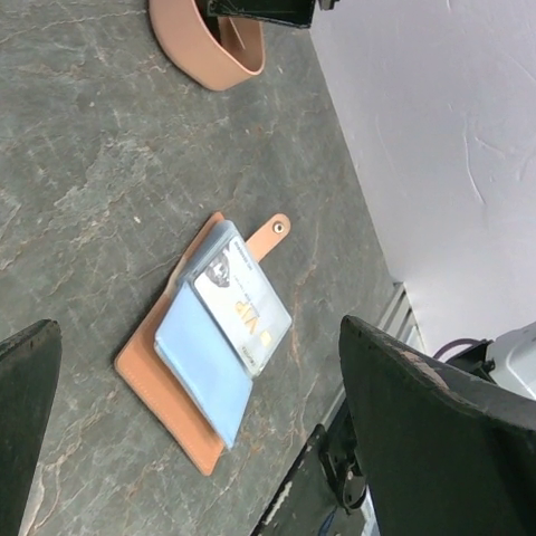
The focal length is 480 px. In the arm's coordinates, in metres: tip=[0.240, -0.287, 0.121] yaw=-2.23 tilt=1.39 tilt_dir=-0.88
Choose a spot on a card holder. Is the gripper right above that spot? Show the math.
Card holder: at (145, 373)
Going straight down, the gripper lands at: (7, 376)
Error right in the image: about 0.079 m
Error up in the image: about 0.011 m
Image right, in the arm's axes = (cos(yaw), sin(yaw)) = (cos(-2.23), sin(-2.23)) = (-0.612, -0.790)
Image up, in the arm's axes = (-sin(yaw), cos(yaw)) = (0.790, -0.612)
Move = error right * image right + error up * image up = 0.079 * (-0.612, -0.790) + 0.011 * (0.790, -0.612) = (-0.040, -0.069) m
Goal = tip + move = (0.240, -0.287) + (-0.040, -0.069) = (0.200, -0.356) m
Length of the move = sqrt((-0.040)^2 + (-0.069)^2) = 0.080 m
Lined up (within 0.02 m)? 0.080 >= 0.02, so no
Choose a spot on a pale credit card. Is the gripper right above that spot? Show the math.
Pale credit card: at (233, 289)
Going straight down, the gripper lands at: (7, 376)
Error right in the image: about 0.144 m
Error up in the image: about 0.076 m
Image right, in the arm's axes = (cos(yaw), sin(yaw)) = (cos(-2.23), sin(-2.23)) = (-0.612, -0.790)
Image up, in the arm's axes = (-sin(yaw), cos(yaw)) = (0.790, -0.612)
Move = error right * image right + error up * image up = 0.144 * (-0.612, -0.790) + 0.076 * (0.790, -0.612) = (-0.028, -0.160) m
Goal = tip + move = (0.240, -0.287) + (-0.028, -0.160) = (0.212, -0.447) m
Length of the move = sqrt((-0.028)^2 + (-0.160)^2) = 0.162 m
Lined up (within 0.02 m)? 0.162 >= 0.02, so no
